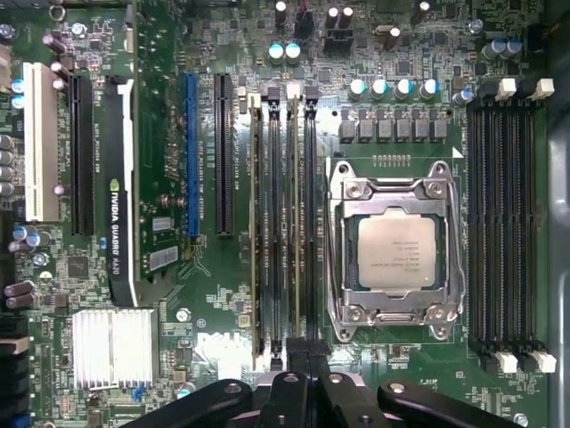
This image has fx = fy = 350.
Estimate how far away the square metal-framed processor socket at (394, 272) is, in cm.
19.8
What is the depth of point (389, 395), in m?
0.103
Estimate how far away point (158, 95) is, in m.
0.151
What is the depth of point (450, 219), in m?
0.201
